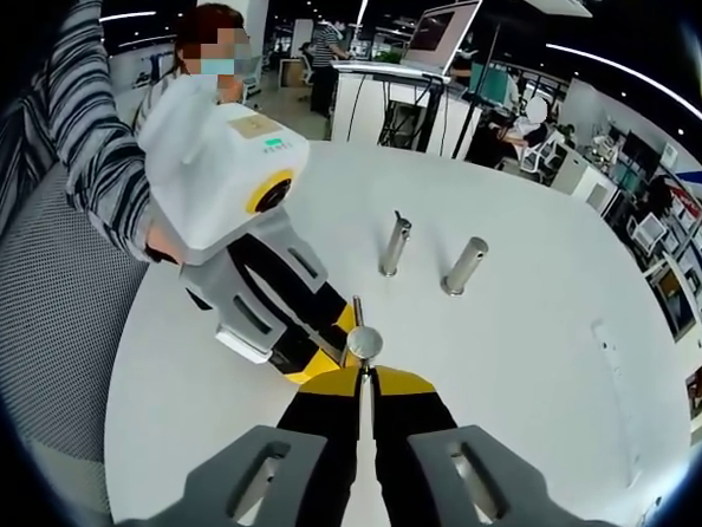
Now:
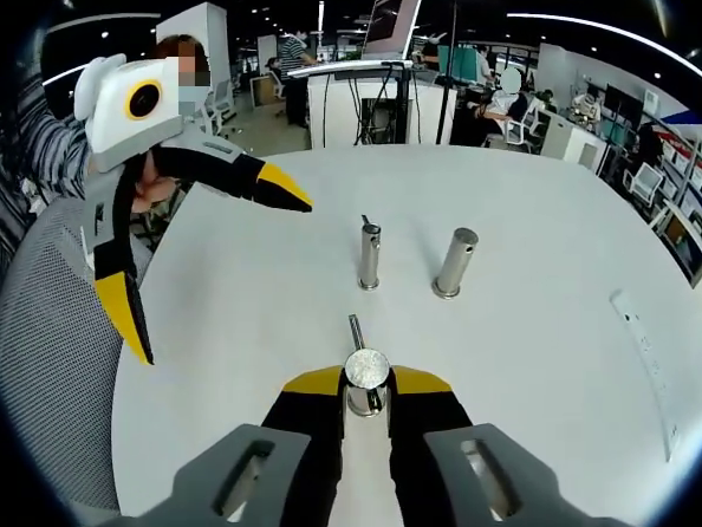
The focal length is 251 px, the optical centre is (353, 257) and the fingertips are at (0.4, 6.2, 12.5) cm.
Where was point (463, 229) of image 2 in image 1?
[477, 239]
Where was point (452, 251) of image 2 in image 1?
[464, 255]
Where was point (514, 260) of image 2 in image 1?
[514, 275]
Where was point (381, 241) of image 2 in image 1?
[409, 235]
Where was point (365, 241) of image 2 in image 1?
[396, 233]
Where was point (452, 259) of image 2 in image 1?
[463, 262]
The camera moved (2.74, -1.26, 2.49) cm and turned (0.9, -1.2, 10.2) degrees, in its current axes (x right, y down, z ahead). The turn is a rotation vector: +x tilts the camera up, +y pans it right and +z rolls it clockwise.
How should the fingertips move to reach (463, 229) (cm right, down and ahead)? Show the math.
In image 1: (477, 239)
Lens distortion: too large to triangulate
Depth by eye ≈ 17.6 cm
Right of the camera ≈ 8.3 cm
Down from the camera ≈ -2.1 cm
Offset = (right, down, depth) − fingertips = (8.3, -2.1, 17.6) − (0.4, 6.2, 12.5) = (7.9, -8.3, 5.1) cm
If I closed now, would that point be between the fingertips? no
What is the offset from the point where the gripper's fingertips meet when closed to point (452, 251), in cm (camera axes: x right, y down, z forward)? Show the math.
In image 1: (464, 255)
Lens distortion: too large to triangulate
Depth by eye ≈ 18.1 cm
Right of the camera ≈ 7.5 cm
Down from the camera ≈ -0.5 cm
Offset = (right, down, depth) − fingertips = (7.5, -0.5, 18.1) − (0.4, 6.2, 12.5) = (7.1, -6.7, 5.6) cm
If I closed now, would that point be between the fingertips? no
